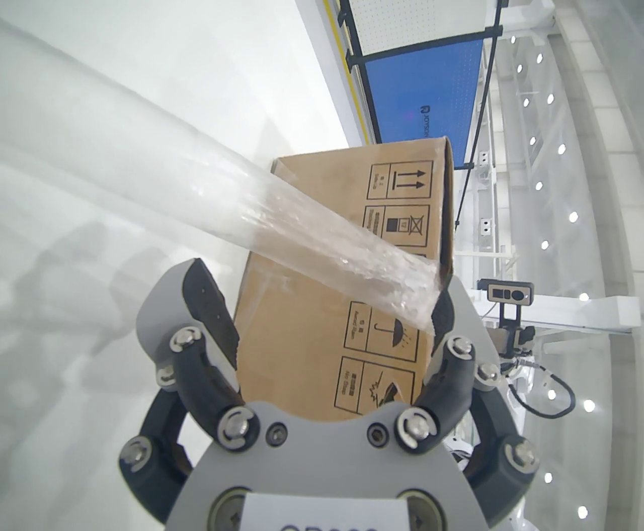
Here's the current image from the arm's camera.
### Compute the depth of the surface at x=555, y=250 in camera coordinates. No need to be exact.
17 feet.

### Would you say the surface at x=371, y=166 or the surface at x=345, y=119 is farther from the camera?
The surface at x=345, y=119.

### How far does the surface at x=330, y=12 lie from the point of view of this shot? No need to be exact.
5 feet.

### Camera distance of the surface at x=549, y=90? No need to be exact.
16 feet.

